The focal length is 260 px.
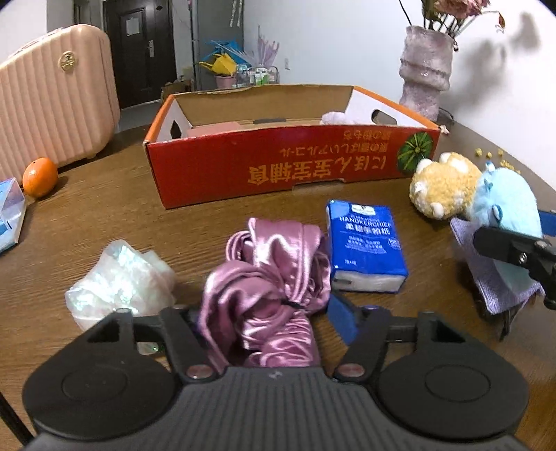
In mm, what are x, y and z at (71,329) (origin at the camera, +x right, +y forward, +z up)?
(-153, 138, -73)

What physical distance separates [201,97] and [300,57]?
1405 millimetres

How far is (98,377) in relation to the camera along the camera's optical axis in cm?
4.7

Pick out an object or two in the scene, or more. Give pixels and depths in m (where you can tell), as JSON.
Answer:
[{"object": "pink suitcase", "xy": [52, 97]}, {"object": "open red cardboard box", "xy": [243, 162], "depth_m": 0.227}, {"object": "crumpled clear plastic bag", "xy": [117, 281]}, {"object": "blue handkerchief pack", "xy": [365, 243], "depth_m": 0.174}, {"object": "crumpled pink satin cloth", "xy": [267, 277], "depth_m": 0.122}, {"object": "lilac knitted cloth", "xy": [487, 277], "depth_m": 0.144}]

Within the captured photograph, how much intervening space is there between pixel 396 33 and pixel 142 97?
4.388 m

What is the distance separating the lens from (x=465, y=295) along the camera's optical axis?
0.166 meters

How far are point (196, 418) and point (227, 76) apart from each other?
2.650m

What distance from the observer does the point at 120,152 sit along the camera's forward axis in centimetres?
35.6

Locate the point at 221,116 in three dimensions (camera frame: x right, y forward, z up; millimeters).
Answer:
(-93, 400, 194)

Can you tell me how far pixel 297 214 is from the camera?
0.237m

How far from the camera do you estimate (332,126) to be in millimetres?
223

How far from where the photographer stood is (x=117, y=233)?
0.215m

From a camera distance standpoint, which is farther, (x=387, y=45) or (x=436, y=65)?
(x=387, y=45)

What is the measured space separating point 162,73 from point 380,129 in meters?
4.699

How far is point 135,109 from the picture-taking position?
3.463 m

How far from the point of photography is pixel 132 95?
3.551 meters

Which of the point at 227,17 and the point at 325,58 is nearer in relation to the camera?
the point at 325,58
